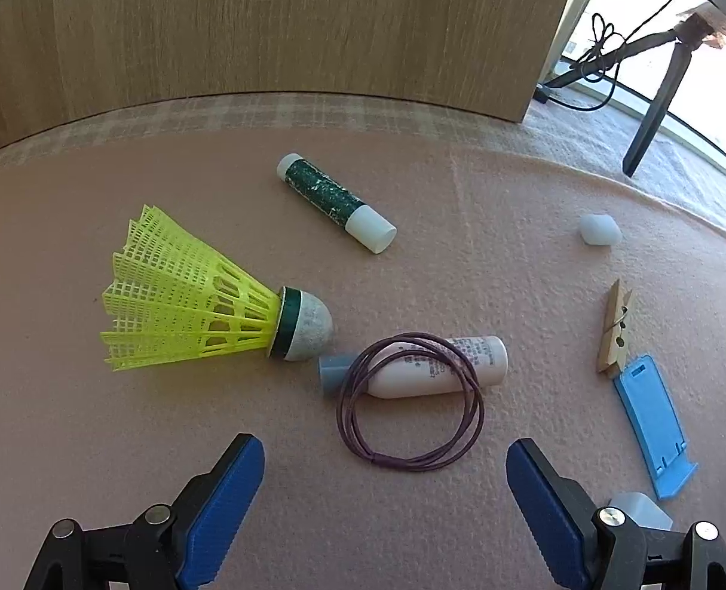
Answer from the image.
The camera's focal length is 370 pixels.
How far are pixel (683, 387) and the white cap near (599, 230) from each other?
11.4 centimetres
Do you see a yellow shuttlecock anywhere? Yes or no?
Yes
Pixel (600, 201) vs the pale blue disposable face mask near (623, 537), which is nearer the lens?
This photo doesn't show any pale blue disposable face mask.
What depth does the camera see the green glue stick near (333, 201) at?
16.8 centimetres
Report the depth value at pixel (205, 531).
6.5 centimetres
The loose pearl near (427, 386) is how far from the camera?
The camera can't see the loose pearl from here.
